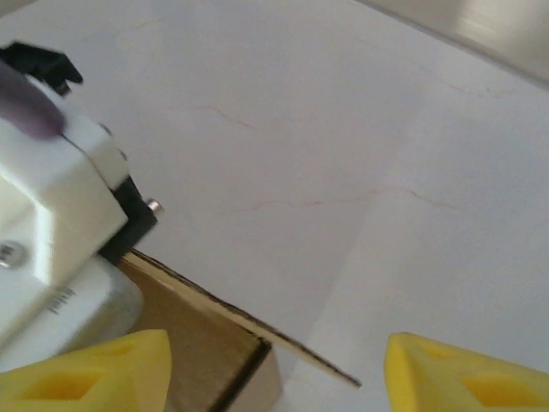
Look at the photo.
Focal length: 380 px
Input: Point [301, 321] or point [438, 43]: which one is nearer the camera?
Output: Point [301, 321]
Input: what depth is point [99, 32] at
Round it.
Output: Approx. 56 centimeters
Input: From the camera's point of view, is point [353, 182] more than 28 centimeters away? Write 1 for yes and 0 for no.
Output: 1
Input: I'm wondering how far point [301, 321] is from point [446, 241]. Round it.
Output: Approx. 16 centimeters
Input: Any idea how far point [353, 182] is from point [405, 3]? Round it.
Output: Approx. 33 centimeters
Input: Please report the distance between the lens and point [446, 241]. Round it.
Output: Approx. 35 centimeters
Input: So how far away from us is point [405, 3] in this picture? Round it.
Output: Approx. 55 centimeters
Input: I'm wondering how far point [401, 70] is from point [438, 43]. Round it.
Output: Approx. 8 centimeters
